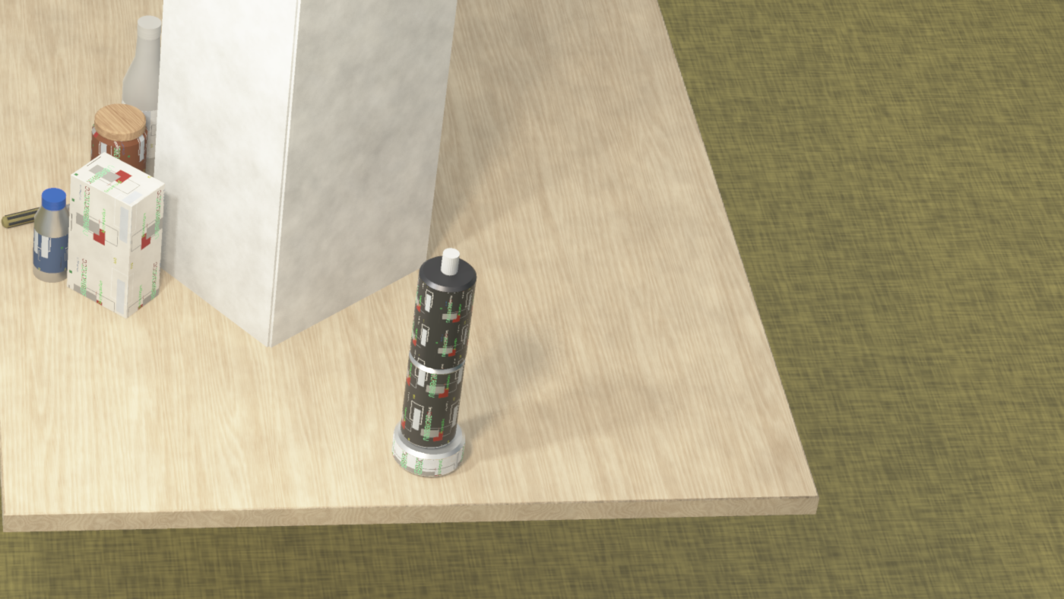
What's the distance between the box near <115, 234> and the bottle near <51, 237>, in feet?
0.3 feet.
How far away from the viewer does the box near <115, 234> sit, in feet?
13.2 feet.
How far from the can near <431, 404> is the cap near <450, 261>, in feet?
0.6 feet.
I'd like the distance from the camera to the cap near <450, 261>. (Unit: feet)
12.4 feet.
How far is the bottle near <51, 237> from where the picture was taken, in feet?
13.4 feet.
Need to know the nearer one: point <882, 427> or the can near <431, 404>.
The can near <431, 404>.
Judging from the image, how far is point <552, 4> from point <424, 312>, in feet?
3.5 feet.
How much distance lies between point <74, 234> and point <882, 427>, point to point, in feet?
5.1 feet.
